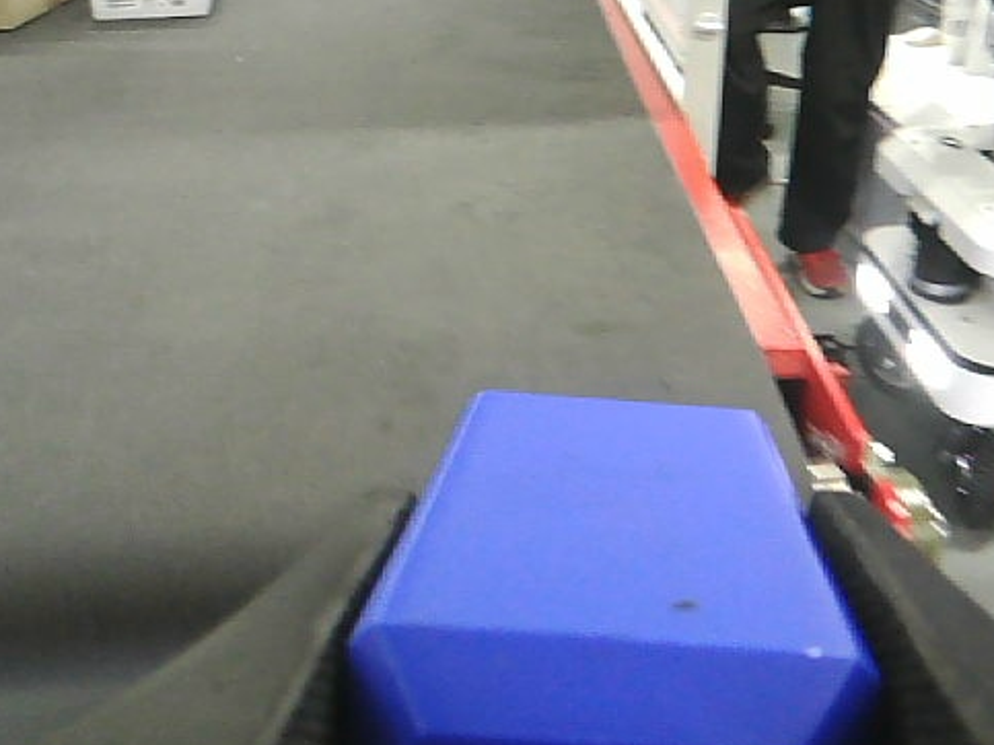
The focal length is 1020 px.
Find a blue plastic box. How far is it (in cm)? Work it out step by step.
Location: (606, 643)
Edge pixels: (363, 615), (848, 615)
Apparent size = 848 - 363 = 485 px
Real size: about 4.4 cm
Distance from the camera = focal length * real size / apparent size = 1020 * 4.4 / 485 = 9.3 cm
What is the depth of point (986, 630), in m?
0.091
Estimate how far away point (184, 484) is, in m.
0.525
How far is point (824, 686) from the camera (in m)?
0.086
